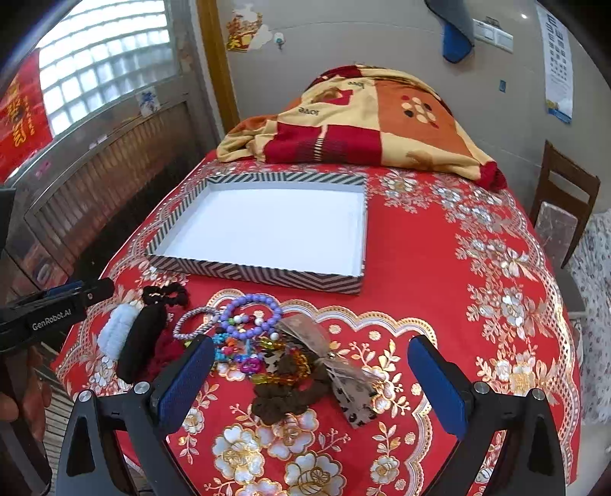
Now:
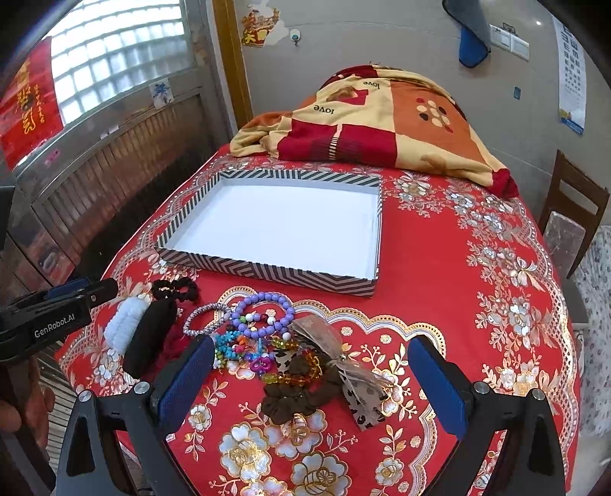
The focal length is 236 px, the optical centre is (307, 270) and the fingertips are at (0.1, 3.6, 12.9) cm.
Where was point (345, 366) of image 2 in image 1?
[333, 364]
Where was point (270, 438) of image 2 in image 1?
[262, 439]
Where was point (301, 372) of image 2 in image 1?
[289, 371]
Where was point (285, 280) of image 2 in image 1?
[272, 281]
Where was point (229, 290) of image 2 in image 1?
[218, 293]
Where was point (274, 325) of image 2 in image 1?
[262, 325]
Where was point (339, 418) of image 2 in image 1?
[330, 416]
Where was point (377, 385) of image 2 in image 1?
[366, 382]
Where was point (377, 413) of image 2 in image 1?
[368, 410]
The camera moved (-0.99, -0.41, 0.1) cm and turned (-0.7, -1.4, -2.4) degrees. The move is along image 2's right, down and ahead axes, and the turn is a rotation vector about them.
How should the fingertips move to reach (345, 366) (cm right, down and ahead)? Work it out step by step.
In image 1: (333, 364)
Lens distortion: too large to triangulate
Depth ≈ 19.8 cm
Right of the camera ≈ 3.4 cm
Down from the camera ≈ 8.7 cm
Offset = (right, down, depth) − fingertips = (3.4, 8.7, 19.8) − (0.1, 3.6, 12.9) = (3.3, 5.1, 6.9) cm
Is that point where the fingertips would close? no
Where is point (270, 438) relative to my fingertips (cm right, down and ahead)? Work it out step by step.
In image 1: (262, 439)
Lens distortion: too large to triangulate
Depth ≈ 18.2 cm
Right of the camera ≈ -3.6 cm
Down from the camera ≈ 16.1 cm
Offset = (right, down, depth) − fingertips = (-3.6, 16.1, 18.2) − (0.1, 3.6, 12.9) = (-3.7, 12.5, 5.3) cm
Is that point where the fingertips would close? no
